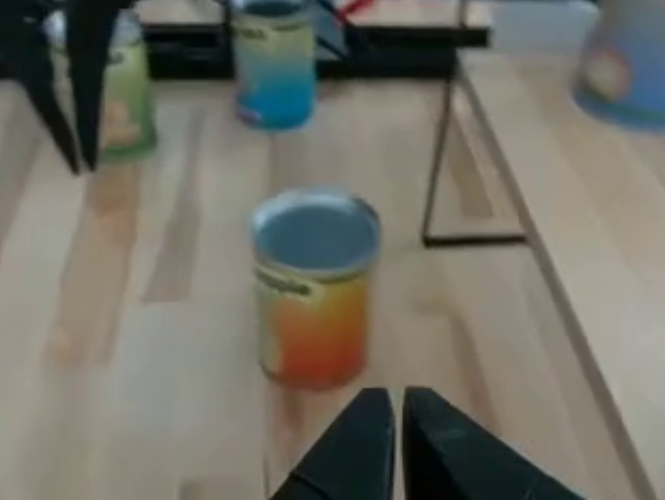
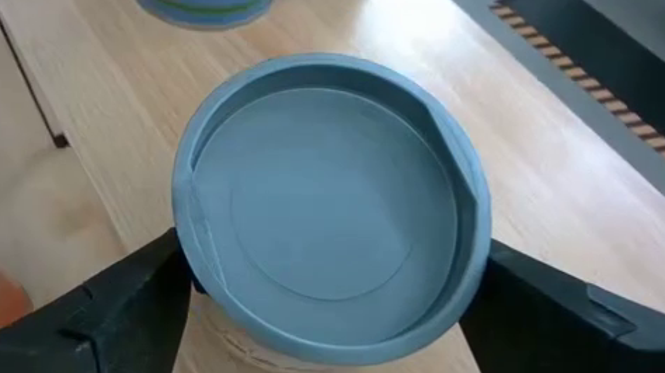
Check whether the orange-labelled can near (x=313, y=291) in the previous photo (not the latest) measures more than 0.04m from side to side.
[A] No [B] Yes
B
